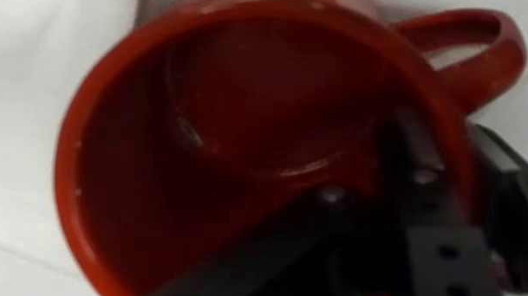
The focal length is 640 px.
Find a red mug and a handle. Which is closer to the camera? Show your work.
Red mug: pixel (228, 109), depth: about 21.0 cm
Handle: pixel (482, 74), depth: about 15.6 cm
Comparison: 15.6 < 21.0
Closer: handle
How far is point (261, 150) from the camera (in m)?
0.213
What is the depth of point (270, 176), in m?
0.212
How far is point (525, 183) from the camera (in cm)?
12.5
